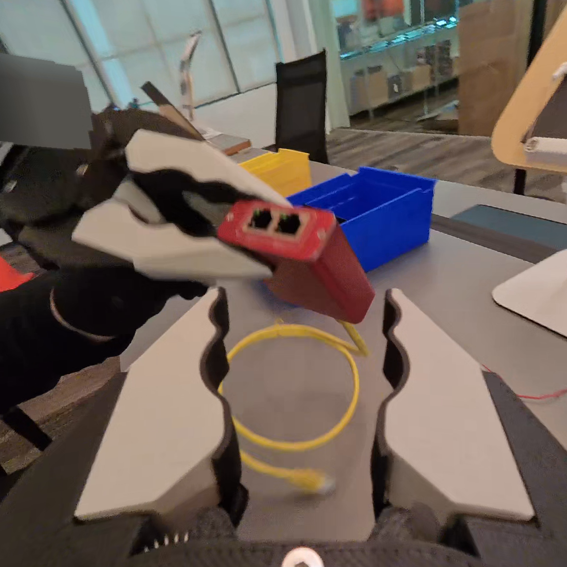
(1) I'd like the distance from the camera to the surface at (120, 240).
a) 0.608 m
b) 0.181 m
c) 0.099 m
d) 0.332 m
Solution: b
(2) Depth reading at the surface at (463, 29)?
a) 12.573 m
b) 3.111 m
c) 4.955 m
d) 7.893 m
Solution: b
(3) Find the depth of the surface at (174, 57).
a) 4.785 m
b) 2.162 m
c) 3.216 m
d) 1.453 m
Solution: a
